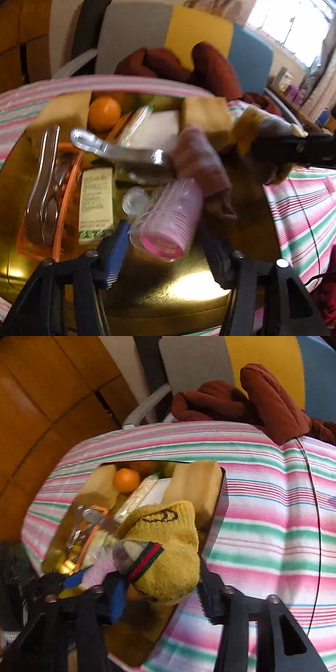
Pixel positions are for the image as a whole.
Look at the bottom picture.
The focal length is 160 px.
Could a parallel gripper set to 85 mm close around the yellow knitted sock at (x=165, y=543)?
=> Yes.
Could you check which is nearer to the camera, the striped tabletop at (x=266, y=496) or the yellow knitted sock at (x=165, y=543)?
=> yellow knitted sock
What is the Euclidean distance between the yellow knitted sock at (x=165, y=543) and the striped tabletop at (x=266, y=496), in mm? No need to be exact. Leave out the unit.
=> 198
